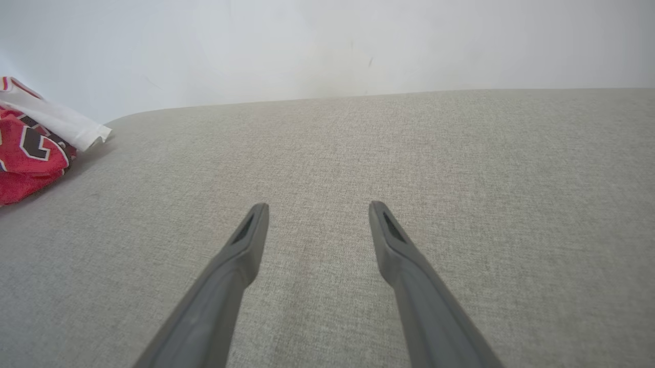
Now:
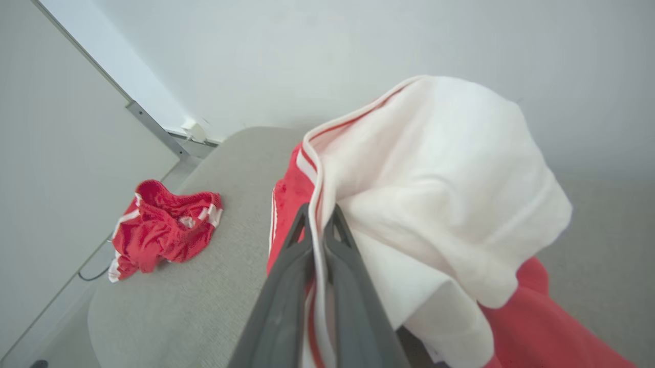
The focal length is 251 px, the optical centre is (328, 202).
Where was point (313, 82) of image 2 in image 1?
[188, 64]
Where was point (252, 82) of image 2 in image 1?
[125, 74]
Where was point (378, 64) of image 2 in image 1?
[244, 37]
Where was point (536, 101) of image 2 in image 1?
[370, 54]
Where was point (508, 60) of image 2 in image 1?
[341, 19]
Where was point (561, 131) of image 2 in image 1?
[394, 79]
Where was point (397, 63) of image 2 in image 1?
[260, 34]
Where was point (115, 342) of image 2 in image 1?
out of view
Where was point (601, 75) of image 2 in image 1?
[405, 22]
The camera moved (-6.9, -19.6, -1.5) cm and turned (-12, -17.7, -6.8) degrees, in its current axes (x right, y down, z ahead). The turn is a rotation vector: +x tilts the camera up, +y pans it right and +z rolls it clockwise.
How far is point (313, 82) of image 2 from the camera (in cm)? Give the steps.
Same point in image 1: (188, 64)
Lens distortion: small
With the camera's turn undone = (188, 64) rotated by (12, 17.7, 6.8) degrees = (284, -6)
Disparity in y = -6 - 82 = -88 px
Pixels from centre = -6 - 202 = -208 px
Depth = (focal length * move down - pixels from centre * move ahead) / disparity = (251 * (-19.6) - (-208) * (-1.5)) / (-88) = (-4919.6 - 312) / (-88) = -5231.6 / (-88) = 59.5 cm
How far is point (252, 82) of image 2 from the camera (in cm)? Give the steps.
Same point in image 1: (125, 74)
Lens distortion: too large to triangulate
Depth by eye: about 70.3 cm
